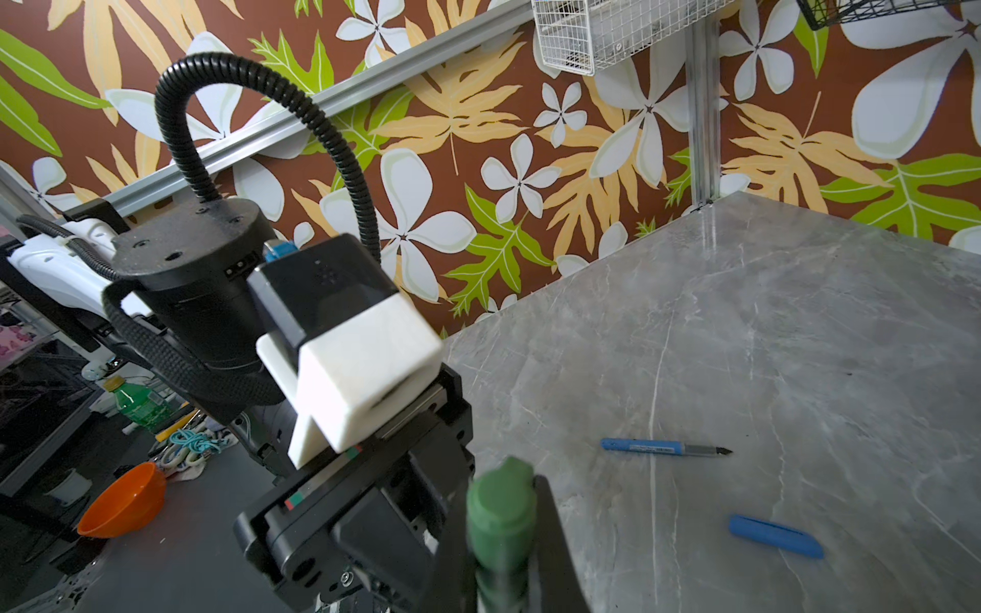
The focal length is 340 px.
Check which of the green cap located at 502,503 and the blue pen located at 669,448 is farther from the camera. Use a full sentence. Out of the green cap located at 502,503 and the blue pen located at 669,448, the one further from the camera is the blue pen.
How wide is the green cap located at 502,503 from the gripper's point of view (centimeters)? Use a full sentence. In reality, the green cap located at 502,503 is 1.3 centimeters wide.
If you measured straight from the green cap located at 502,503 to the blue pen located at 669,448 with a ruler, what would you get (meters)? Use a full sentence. The actual distance between the green cap located at 502,503 and the blue pen located at 669,448 is close to 0.359 meters.
